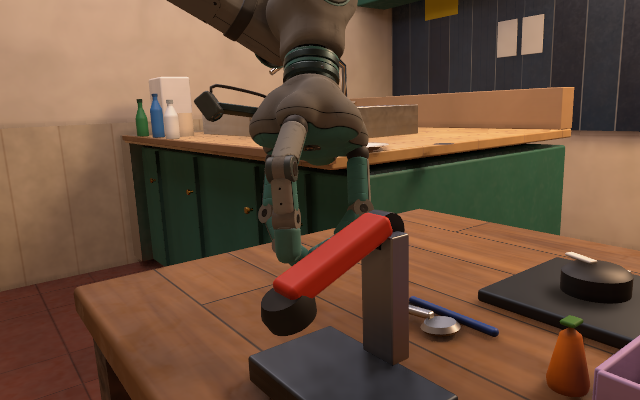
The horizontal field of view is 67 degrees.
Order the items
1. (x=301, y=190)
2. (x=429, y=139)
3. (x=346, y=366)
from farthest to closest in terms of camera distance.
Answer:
(x=429, y=139)
(x=301, y=190)
(x=346, y=366)

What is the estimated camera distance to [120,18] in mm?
3084

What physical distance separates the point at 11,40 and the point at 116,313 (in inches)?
113.10

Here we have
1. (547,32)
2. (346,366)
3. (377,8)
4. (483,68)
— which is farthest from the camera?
(377,8)

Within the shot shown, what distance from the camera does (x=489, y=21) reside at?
3685 millimetres

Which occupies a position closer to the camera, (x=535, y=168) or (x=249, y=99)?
(x=535, y=168)

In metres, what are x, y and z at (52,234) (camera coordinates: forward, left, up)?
(2.977, 1.658, -0.214)

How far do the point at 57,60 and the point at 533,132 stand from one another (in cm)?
269.5

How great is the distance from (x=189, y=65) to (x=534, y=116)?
2.325 metres

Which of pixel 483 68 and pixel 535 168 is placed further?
pixel 483 68

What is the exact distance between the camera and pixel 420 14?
13.782ft

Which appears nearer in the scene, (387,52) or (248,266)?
(248,266)

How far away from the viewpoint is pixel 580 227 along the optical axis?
3397 mm

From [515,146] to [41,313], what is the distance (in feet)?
8.199

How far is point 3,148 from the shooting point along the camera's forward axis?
2767 millimetres

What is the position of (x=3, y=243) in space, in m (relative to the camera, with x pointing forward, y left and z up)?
(2.829, 1.864, -0.256)

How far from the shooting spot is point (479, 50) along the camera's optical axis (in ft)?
12.432

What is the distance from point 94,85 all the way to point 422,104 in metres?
2.043

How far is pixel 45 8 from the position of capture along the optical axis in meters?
2.833

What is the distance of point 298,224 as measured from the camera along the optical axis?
39.9 cm

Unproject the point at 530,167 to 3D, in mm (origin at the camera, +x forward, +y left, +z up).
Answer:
(1970, -863, 133)

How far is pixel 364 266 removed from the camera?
0.391m

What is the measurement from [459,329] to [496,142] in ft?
4.815
